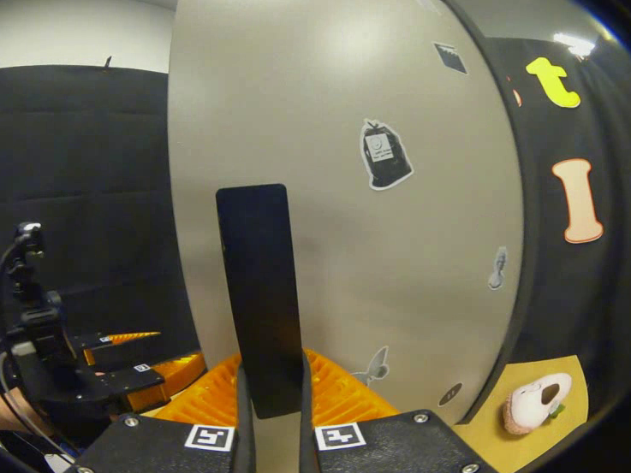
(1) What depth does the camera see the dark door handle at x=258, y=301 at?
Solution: 4.6 inches or so.
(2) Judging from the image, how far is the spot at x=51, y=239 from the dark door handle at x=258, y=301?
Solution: ~23.4 inches
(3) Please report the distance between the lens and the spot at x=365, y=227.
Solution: About 6.1 inches.
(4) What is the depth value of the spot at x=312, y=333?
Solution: Around 6.0 inches.
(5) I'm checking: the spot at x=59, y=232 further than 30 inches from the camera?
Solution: no
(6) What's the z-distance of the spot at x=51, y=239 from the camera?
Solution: The spot at x=51, y=239 sits about 15.0 inches away.
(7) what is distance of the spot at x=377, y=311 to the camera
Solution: The depth is 6.3 inches.
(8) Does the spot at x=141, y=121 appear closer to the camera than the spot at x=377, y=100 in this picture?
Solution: no
